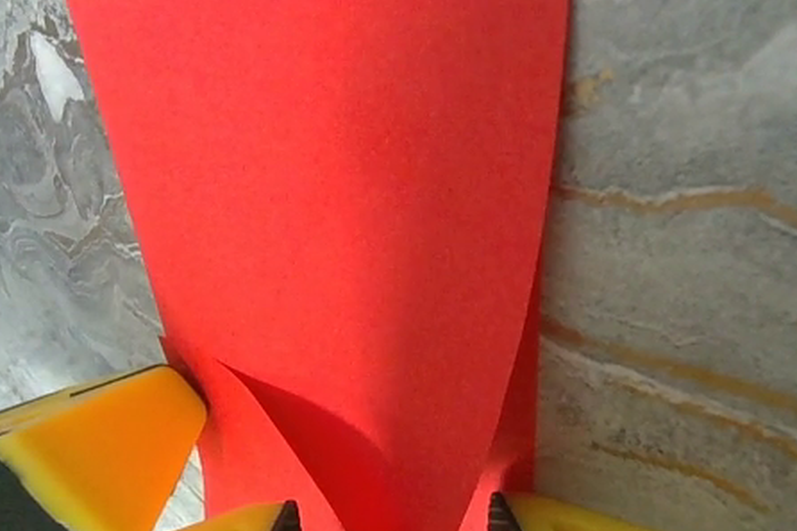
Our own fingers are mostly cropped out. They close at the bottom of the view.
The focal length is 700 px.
What would it take, sideways and vertically, for the arm to point at the red paper at x=322, y=18?
0.008 m to the left / 0.063 m up
tcp to the red paper at x=322, y=18 along the approach axis, how far
roughly 0.014 m
